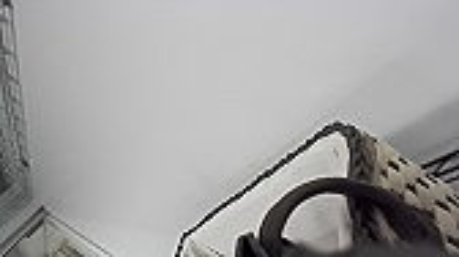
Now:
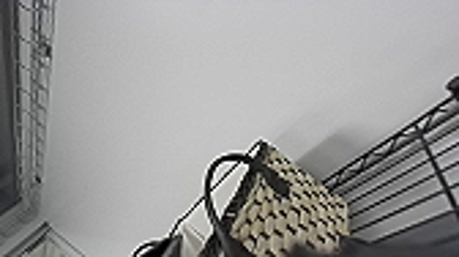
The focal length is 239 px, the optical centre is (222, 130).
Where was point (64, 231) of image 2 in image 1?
[62, 214]
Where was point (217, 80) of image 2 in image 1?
[252, 26]
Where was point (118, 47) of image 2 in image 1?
out of view
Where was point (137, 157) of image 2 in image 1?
[139, 137]
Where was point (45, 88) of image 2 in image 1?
[10, 52]
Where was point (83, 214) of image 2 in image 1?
[81, 200]
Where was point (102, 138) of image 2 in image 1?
[92, 114]
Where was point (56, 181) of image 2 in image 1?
[45, 165]
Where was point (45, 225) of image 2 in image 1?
[41, 209]
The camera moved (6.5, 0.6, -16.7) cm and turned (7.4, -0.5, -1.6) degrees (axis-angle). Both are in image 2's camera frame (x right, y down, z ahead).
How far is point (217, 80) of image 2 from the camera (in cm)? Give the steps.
Match in image 1: (252, 26)
Lens distortion: small
Corrected for the turn = (252, 26) rotated by (-7.4, 0.5, 1.6) degrees = (255, 62)
Parallax in x = 255 - 217 = 38 px
Pixels from centre = 255 - 222 = 33 px
Depth = (focal length × move right - pixels from centre × move ahead) / parallax = (239 × 6.5 - 33 × (-16.7)) / 38 = (1553.5 - (-551.1)) / 38 = 2104.6 / 38 = 55.4 cm
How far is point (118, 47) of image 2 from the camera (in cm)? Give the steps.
Match in image 1: out of view, so can't triangulate
Depth ≈ 61.4 cm
